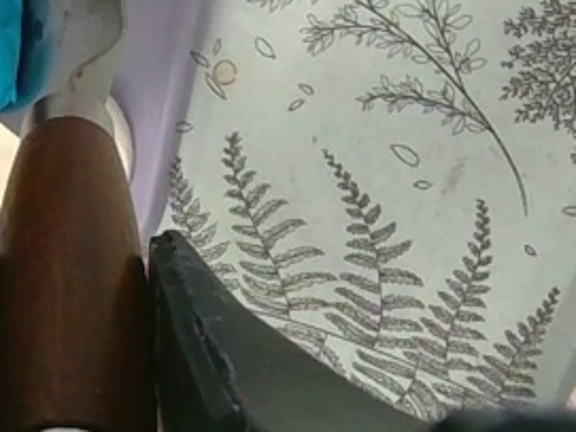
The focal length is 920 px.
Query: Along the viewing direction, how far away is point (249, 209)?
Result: About 0.279 m.
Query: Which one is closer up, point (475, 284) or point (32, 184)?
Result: Point (32, 184).
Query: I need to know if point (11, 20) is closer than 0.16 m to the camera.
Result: No.
